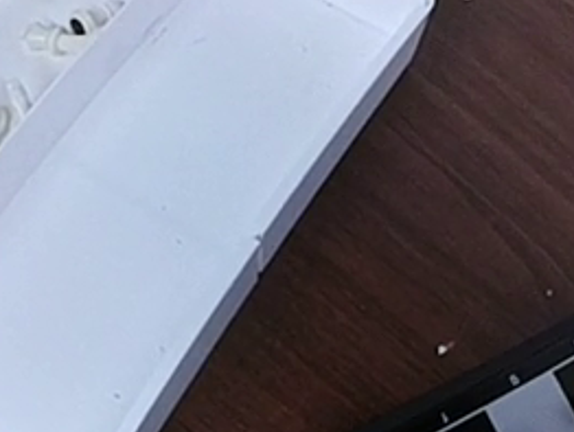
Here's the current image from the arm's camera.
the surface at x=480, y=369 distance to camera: 261 millimeters
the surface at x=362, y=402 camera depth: 269 millimeters
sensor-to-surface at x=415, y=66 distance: 332 millimeters
